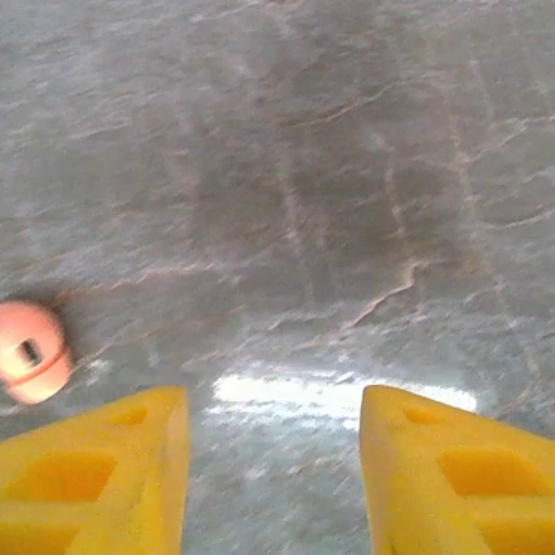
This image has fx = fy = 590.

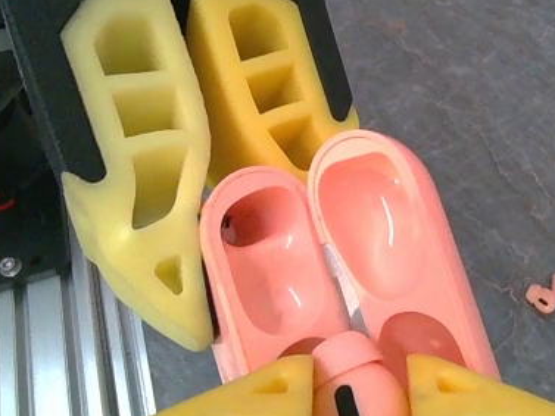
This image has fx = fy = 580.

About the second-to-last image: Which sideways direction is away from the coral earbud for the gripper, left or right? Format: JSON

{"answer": "right"}

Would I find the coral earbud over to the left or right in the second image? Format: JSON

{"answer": "right"}

